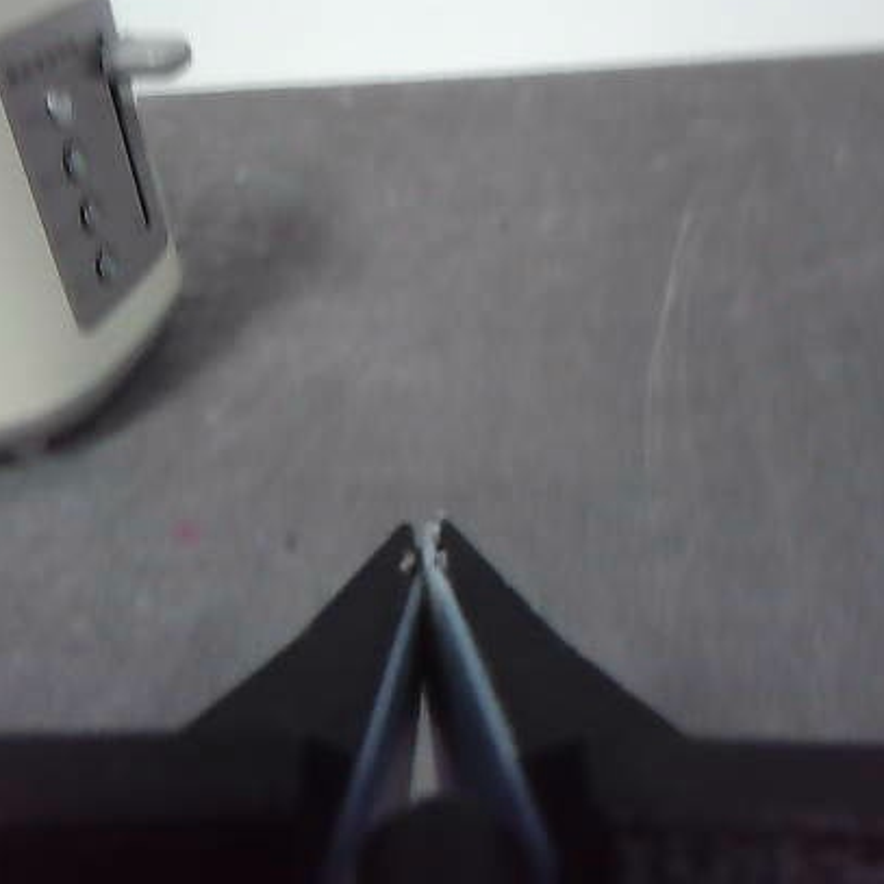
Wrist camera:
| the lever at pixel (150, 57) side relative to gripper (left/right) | left |
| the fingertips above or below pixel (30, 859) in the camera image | above |
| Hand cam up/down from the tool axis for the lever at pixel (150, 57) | up |
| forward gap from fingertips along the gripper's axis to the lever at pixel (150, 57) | 27 centimeters |
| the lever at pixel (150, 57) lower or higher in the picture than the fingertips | higher |
